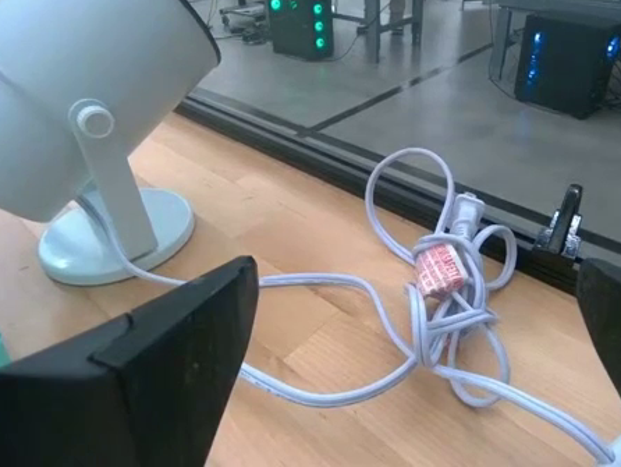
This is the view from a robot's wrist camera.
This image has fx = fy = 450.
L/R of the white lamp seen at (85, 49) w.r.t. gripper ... Left
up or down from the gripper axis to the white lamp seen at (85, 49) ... Up
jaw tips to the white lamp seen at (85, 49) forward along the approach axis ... 6 inches
